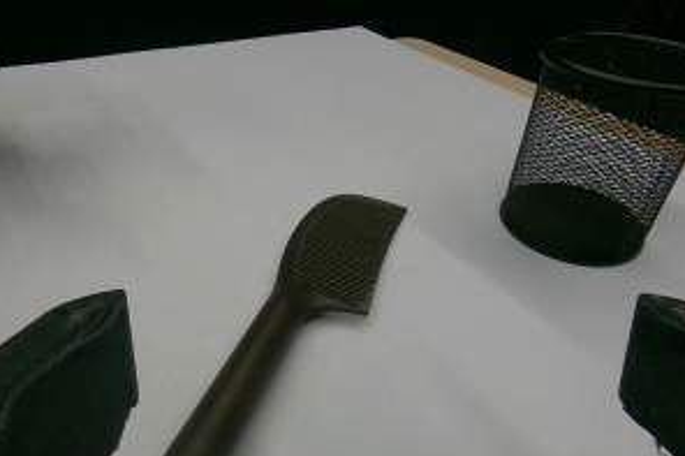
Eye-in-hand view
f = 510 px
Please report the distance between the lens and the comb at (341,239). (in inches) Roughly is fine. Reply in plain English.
The camera is separated from the comb at (341,239) by 11 in.
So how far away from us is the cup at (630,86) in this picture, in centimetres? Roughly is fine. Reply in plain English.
From where the picture was taken, the cup at (630,86) is about 22 cm away.
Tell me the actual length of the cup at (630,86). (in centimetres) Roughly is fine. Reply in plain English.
In the real world, the longest dimension of the cup at (630,86) is about 12 cm.
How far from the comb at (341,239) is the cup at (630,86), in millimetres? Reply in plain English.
The estimated distance from the comb at (341,239) to the cup at (630,86) is 152 mm.
